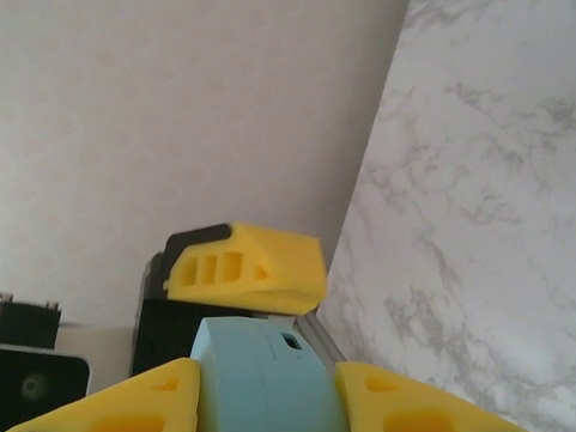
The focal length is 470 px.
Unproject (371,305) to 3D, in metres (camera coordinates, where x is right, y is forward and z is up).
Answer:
(0.108, 0.616, -0.116)

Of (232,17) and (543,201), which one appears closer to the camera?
(543,201)

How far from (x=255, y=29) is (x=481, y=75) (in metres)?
0.322

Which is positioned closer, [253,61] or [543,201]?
[543,201]

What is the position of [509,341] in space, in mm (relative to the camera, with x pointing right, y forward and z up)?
(188, 407, -107)

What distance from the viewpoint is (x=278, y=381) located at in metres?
0.081

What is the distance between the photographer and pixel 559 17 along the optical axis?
1.329 feet

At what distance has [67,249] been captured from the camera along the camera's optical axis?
662mm

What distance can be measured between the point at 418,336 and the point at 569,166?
23.6 centimetres

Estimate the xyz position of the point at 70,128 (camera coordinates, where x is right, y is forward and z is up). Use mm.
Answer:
(-293, 614, 118)

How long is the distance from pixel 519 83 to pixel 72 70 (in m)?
0.526

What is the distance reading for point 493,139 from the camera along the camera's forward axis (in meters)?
0.458

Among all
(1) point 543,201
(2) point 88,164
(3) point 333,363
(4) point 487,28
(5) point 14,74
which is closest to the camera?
(1) point 543,201

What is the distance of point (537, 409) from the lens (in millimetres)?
374

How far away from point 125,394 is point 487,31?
522 millimetres

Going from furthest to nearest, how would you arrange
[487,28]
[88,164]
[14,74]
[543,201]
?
[88,164]
[14,74]
[487,28]
[543,201]

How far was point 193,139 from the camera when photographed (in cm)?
67.1

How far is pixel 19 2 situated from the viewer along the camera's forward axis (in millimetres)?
553

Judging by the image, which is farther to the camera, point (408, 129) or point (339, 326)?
point (339, 326)

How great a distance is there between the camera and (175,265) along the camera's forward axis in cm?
17.4

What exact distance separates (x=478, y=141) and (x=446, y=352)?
21.4 cm

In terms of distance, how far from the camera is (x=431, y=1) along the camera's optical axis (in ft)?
1.938
